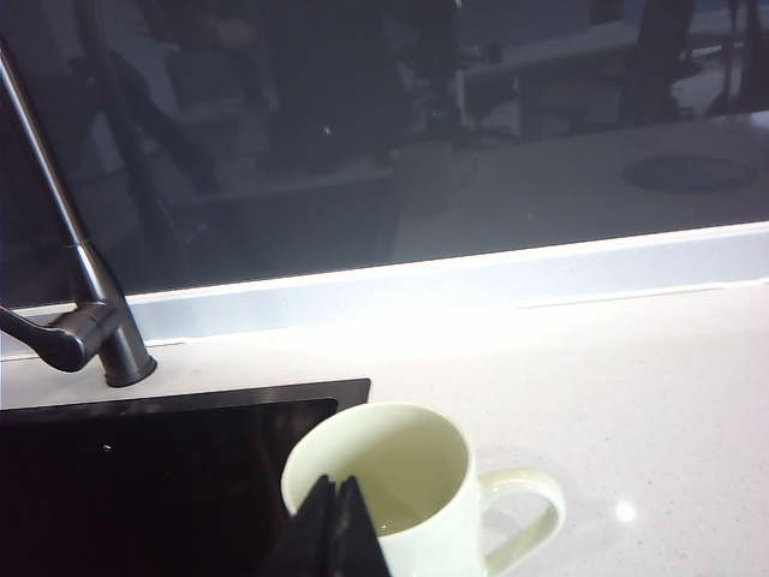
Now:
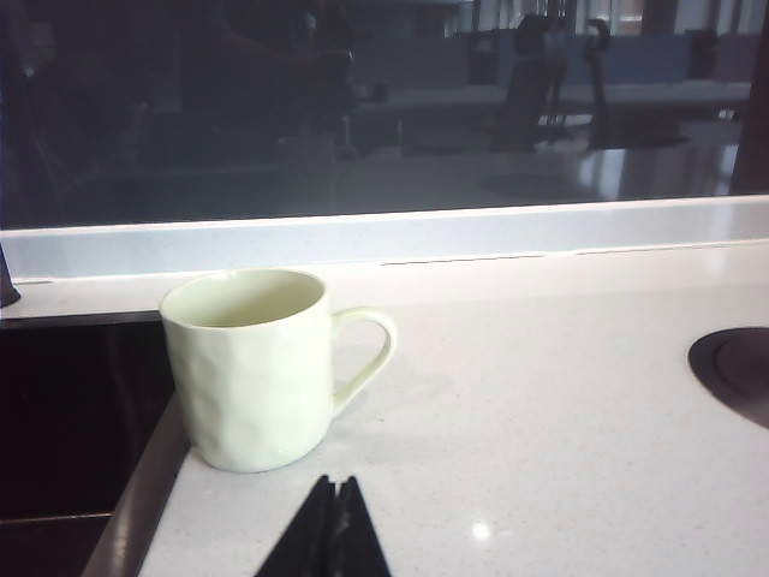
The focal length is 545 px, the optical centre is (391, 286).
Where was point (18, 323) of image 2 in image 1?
[160, 405]
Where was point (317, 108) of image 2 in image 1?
[436, 142]
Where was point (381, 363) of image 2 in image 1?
[547, 536]
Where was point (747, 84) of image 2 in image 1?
out of view
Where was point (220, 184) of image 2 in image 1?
[337, 233]
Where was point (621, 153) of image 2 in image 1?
out of view
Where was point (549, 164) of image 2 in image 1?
[727, 175]
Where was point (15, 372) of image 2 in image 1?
[152, 478]
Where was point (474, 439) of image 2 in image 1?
out of view
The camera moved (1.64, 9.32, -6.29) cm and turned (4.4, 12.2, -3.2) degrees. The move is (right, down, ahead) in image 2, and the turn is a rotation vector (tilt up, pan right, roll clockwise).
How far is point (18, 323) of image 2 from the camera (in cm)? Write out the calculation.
In image 1: (160, 405)
Lens distortion: small
Without the rotation = (160, 405) rotated by (-4.4, -12.2, 3.2) degrees = (-9, 450)
Shift in y = 450 - 323 = 127 px
Pixels from centre = 450 - 286 = 164 px
Depth = (focal length * move down - pixels from centre * move ahead) / shift = (545 * 9.32 - 164 * (-6.29)) / 127 = (5079.4 - (-1031.56)) / 127 = 6110.96 / 127 = 48.1 cm
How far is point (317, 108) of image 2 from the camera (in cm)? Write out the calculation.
In image 1: (436, 142)
Lens distortion: small
Without the rotation = (436, 142) rotated by (-4.4, -12.2, 3.2) degrees = (326, 185)
Shift in y = 185 - 108 = 77 px
Pixels from centre = 185 - 286 = -101 px
Depth = (focal length * move down - pixels from centre * move ahead) / shift = (545 * 9.32 - (-101) * (-6.29)) / 77 = (5079.4 - 635.29) / 77 = 4444.11 / 77 = 57.7 cm
